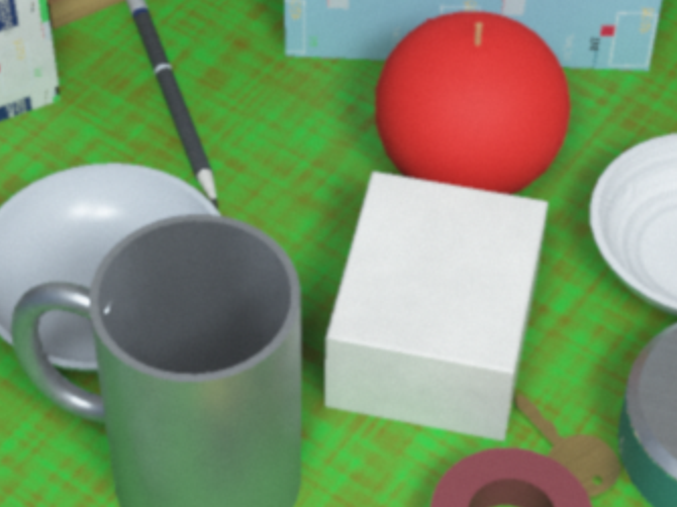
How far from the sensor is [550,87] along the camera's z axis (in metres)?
0.78

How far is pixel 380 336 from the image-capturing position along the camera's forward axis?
72.2 centimetres

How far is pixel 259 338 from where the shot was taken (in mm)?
713

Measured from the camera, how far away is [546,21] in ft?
2.79

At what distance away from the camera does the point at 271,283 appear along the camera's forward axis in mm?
679

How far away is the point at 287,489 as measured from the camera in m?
0.71

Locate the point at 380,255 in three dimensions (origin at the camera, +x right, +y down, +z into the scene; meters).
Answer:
(0.016, 0.001, 0.746)

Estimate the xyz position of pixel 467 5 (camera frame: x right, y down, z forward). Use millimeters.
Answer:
(56, -108, 846)

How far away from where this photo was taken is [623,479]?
2.425 ft

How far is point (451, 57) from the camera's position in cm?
77.5

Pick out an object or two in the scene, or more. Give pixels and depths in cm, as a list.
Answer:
- key (576, 453): 74.2 cm
